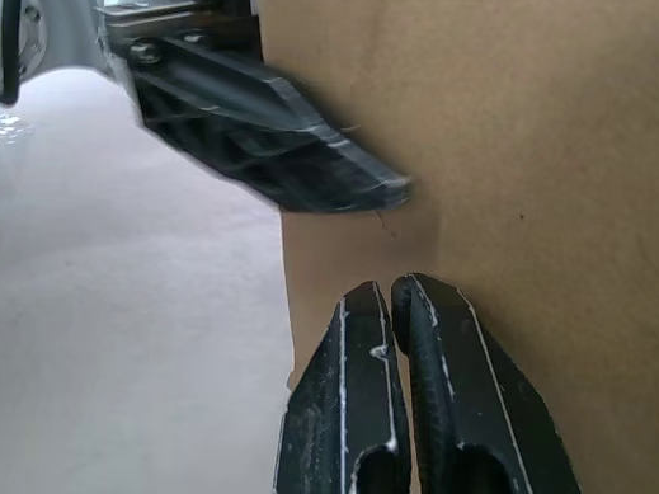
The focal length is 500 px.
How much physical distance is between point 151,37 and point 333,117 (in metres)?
0.05

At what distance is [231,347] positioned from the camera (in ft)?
0.62

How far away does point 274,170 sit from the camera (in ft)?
0.35

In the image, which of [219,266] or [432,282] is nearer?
[432,282]

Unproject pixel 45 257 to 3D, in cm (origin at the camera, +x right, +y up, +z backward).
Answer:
(-13.2, -0.5, -23.4)

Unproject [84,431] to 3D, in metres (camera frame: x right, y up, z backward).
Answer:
(-0.083, -0.063, -0.172)

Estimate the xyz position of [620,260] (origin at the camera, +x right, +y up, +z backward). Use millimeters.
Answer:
(42, -2, -71)

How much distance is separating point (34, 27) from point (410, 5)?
162 mm

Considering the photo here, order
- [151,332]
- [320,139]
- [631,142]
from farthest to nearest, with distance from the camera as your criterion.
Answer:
[151,332] → [320,139] → [631,142]

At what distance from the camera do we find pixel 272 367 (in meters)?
0.18

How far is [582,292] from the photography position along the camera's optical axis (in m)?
0.07

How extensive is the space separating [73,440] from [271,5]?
153mm

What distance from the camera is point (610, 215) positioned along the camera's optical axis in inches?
2.78

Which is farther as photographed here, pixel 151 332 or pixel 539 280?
pixel 151 332

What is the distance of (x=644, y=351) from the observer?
68 mm

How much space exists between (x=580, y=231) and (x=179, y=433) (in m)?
0.14

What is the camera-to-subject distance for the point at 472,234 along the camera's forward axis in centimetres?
8.5

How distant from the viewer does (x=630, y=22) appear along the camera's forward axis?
59mm

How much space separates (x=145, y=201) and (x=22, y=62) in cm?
8.2

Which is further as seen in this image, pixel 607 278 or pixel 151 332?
pixel 151 332

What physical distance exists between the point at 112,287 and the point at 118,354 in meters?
0.04

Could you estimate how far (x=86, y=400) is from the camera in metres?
0.18

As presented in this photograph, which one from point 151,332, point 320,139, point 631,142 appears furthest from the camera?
point 151,332
